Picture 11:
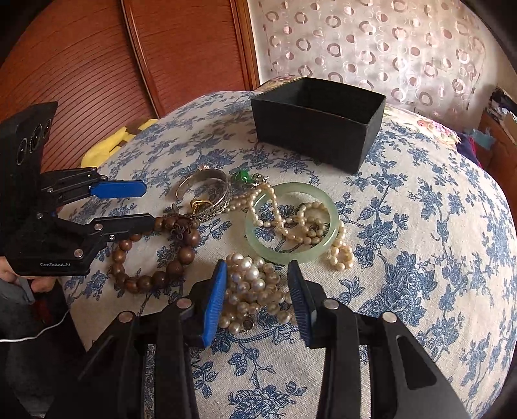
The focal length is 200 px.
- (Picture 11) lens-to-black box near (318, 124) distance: 16 cm
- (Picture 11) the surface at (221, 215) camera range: 17 cm
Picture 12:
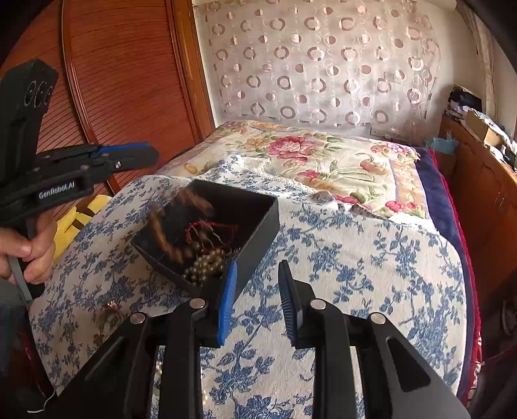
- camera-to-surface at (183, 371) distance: 4 cm
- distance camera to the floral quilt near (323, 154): 96 cm
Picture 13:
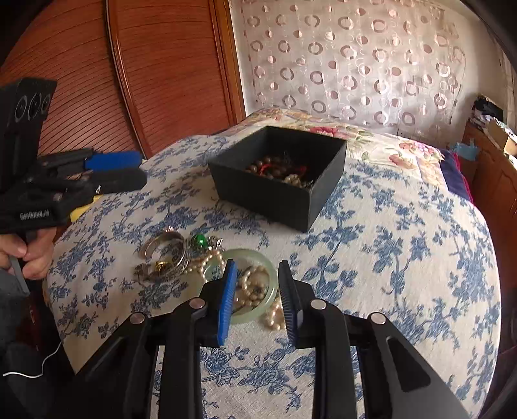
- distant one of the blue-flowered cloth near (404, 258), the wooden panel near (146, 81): the wooden panel
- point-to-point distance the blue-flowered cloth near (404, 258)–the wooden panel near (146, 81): 110 cm
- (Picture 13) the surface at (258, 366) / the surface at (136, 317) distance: 10 cm
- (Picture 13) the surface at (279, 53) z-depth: 152 cm
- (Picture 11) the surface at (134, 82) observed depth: 60 cm
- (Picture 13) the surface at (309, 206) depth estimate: 17 cm
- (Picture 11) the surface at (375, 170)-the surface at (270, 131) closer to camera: the surface at (375, 170)
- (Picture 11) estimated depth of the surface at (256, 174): 19 cm
